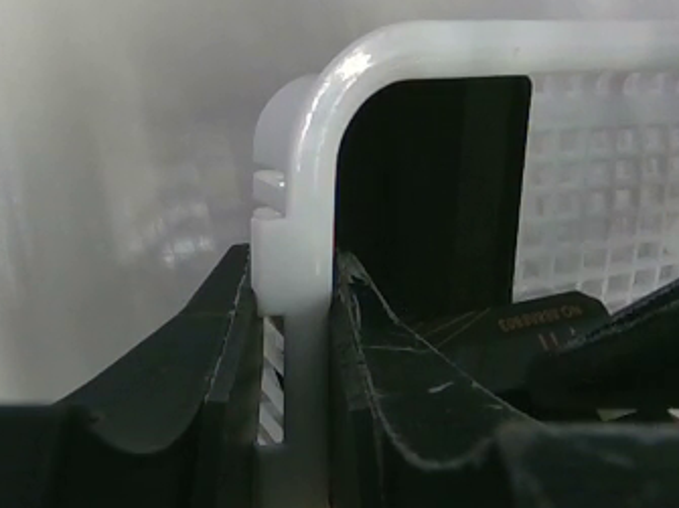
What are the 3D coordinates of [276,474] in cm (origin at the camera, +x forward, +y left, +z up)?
(12.0, 0.9, -3.2)

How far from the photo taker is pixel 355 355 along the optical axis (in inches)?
3.80

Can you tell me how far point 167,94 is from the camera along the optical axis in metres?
0.165

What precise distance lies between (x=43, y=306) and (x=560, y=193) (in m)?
0.117

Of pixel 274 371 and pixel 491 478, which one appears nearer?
pixel 491 478

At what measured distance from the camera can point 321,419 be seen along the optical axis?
0.394 ft

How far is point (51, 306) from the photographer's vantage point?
0.495ft

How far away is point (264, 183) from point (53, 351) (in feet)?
0.204

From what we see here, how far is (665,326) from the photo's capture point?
0.153 m

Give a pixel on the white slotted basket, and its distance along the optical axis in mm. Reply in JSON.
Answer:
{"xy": [641, 130], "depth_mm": 194}

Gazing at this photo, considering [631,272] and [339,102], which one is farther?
[631,272]

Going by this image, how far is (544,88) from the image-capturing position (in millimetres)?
178

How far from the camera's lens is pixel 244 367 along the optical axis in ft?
0.313

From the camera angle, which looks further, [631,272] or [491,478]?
[631,272]

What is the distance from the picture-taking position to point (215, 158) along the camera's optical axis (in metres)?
0.170

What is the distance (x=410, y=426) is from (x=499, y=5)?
0.169 m

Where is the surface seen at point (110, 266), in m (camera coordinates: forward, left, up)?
(0.157, 0.046, -0.002)

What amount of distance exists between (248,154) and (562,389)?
3.23 inches
